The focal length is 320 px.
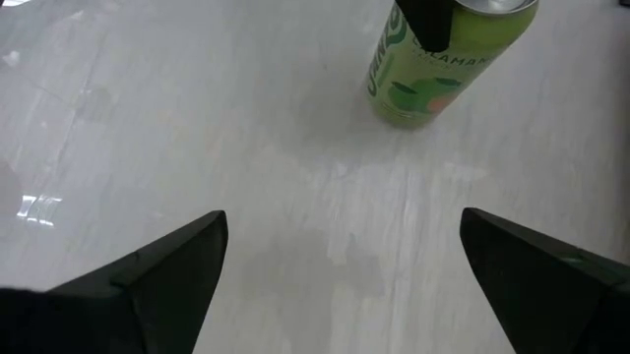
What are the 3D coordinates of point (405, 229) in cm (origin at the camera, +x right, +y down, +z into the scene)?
(6.6, 3.9, 23.7)

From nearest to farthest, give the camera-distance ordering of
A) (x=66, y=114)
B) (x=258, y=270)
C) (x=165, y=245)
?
(x=165, y=245) < (x=258, y=270) < (x=66, y=114)

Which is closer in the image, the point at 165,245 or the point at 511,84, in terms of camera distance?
the point at 165,245

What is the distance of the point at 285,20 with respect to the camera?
274 millimetres

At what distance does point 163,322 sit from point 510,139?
0.275 metres

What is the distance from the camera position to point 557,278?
70 millimetres

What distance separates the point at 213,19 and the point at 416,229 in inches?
9.47

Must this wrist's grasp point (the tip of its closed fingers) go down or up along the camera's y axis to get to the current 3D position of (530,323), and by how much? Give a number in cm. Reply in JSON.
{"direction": "down", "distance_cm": 1.8}

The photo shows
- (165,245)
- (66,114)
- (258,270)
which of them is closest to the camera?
(165,245)

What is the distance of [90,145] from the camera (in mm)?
242

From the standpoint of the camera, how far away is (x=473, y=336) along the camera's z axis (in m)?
0.222

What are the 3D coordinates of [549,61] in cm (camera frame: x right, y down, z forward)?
(20.3, -10.1, 27.5)

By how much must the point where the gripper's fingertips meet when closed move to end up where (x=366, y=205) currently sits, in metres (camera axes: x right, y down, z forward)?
(0.028, 0.002, 0.131)

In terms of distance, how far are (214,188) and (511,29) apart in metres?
0.204

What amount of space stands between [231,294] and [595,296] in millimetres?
204

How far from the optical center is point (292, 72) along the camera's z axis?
0.262m

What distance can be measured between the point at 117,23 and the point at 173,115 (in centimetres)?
10.0

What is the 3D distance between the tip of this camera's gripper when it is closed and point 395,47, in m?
0.123

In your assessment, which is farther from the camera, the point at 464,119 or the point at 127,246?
the point at 464,119

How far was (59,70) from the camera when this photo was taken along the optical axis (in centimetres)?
25.5

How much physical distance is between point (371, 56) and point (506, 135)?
5.02 inches

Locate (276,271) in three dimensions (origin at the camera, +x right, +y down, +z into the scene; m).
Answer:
(-0.028, 0.067, 0.227)

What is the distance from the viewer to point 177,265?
0.245 feet

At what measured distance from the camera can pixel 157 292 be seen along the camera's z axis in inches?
2.64

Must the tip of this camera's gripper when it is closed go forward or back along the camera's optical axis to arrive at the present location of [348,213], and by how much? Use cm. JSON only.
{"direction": "forward", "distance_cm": 12.9}

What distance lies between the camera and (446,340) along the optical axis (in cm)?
22.1
